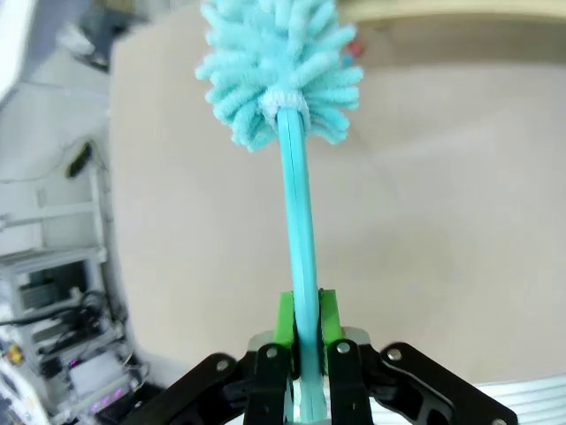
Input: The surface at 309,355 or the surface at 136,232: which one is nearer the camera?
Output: the surface at 309,355
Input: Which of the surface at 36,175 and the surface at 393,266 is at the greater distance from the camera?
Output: the surface at 36,175
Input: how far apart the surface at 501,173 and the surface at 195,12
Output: about 50.3 centimeters
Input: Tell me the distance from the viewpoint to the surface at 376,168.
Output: about 36.6 centimeters
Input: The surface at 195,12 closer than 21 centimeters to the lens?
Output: no
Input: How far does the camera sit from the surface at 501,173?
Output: about 31.3 centimeters
